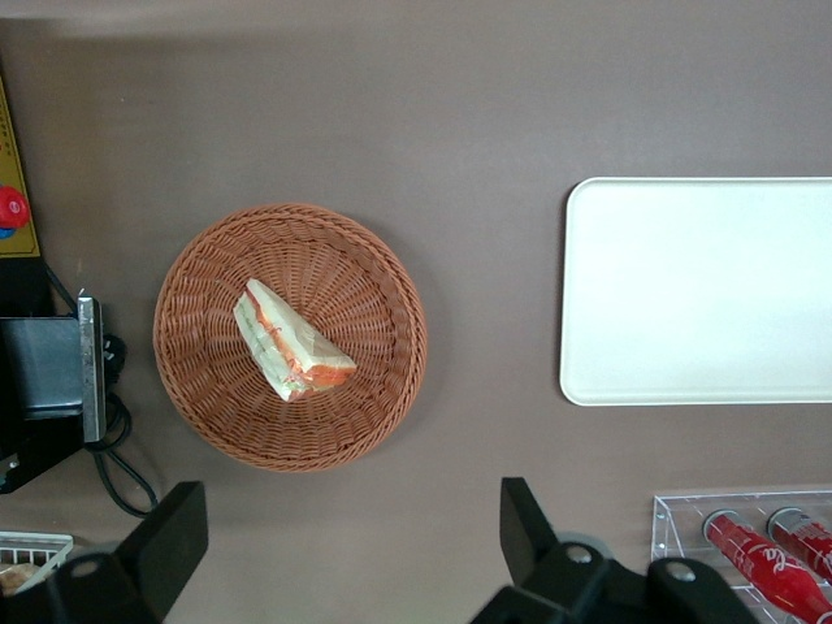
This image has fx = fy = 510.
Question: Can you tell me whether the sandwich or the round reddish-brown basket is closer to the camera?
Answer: the sandwich

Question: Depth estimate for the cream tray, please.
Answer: approximately 589 millimeters

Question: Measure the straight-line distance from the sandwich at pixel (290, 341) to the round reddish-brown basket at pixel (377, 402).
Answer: approximately 143 millimeters

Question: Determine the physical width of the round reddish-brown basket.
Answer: approximately 293 millimeters

